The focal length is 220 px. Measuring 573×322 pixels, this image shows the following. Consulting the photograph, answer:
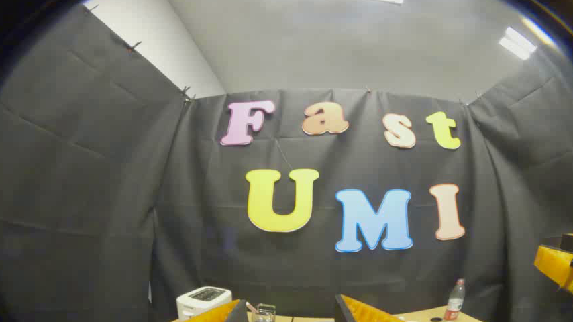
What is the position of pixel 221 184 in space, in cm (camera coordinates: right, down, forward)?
(-34.4, 13.4, 108.4)

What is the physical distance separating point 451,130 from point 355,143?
789 millimetres

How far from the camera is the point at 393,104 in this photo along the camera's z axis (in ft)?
4.30

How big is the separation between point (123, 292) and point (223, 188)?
2.658ft

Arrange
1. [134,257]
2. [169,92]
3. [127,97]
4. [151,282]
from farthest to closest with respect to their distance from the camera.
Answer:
[169,92] → [127,97] → [151,282] → [134,257]

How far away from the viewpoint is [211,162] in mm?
1158

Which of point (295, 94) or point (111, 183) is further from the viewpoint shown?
point (295, 94)

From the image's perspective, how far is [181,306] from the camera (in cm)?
47.3

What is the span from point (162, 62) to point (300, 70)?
1.70 m

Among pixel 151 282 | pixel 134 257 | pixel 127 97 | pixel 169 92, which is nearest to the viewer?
pixel 134 257

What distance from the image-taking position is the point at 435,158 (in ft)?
3.48

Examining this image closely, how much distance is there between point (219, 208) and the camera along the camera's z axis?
1.02 metres

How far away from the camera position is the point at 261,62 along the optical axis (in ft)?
8.41

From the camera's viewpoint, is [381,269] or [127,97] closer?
[381,269]

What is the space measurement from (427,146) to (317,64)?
77.26 inches

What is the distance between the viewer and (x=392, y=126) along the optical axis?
1198 mm

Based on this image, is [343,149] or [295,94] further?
[295,94]

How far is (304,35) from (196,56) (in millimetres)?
1326

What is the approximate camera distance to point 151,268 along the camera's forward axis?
0.87 m

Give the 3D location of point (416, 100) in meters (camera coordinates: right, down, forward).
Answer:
(0.949, -0.559, 1.345)

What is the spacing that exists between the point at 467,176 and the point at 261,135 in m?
1.31

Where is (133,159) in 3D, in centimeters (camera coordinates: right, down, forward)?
(-80.9, -4.4, 93.3)

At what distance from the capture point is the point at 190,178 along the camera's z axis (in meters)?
1.11
